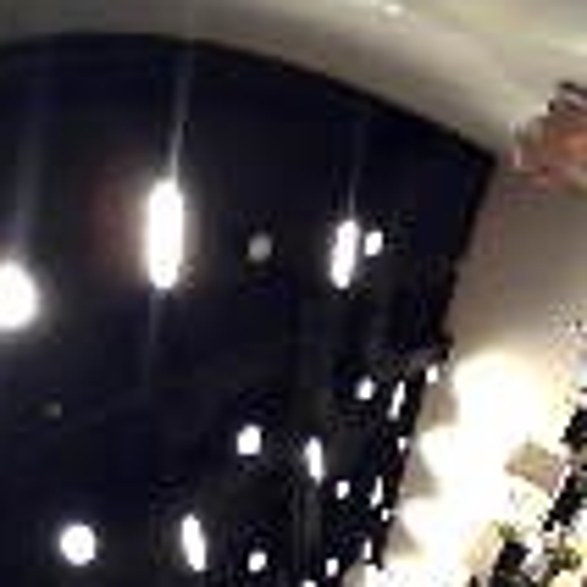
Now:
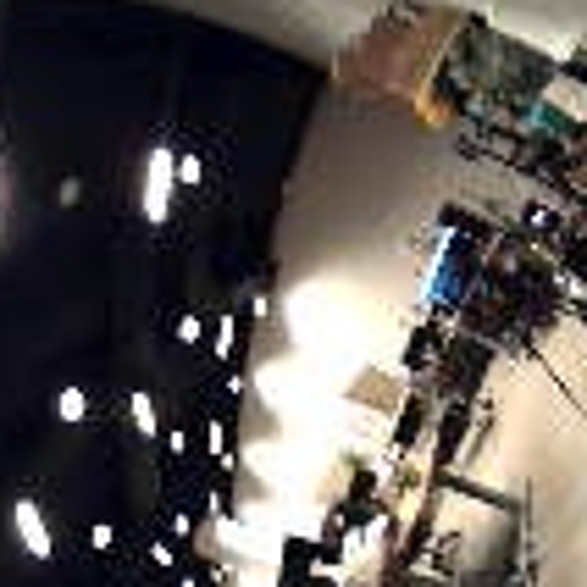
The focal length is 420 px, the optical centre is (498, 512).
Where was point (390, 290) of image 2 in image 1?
[557, 372]
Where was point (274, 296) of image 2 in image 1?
[446, 366]
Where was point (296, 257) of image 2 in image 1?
[469, 334]
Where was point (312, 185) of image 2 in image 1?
[488, 268]
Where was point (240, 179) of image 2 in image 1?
[419, 257]
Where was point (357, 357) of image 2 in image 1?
[520, 432]
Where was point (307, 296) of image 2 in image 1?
[476, 369]
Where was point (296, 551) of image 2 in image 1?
out of view
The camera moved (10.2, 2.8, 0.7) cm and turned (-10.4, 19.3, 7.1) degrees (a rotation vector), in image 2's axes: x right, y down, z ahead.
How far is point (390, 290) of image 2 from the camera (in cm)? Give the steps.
Match in image 1: (557, 372)
Lens distortion: too large to triangulate
Estimated depth ≈ 509.1 cm
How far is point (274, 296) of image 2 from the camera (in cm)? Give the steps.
Match in image 1: (446, 366)
Lens distortion: too large to triangulate
Estimated depth ≈ 526.5 cm
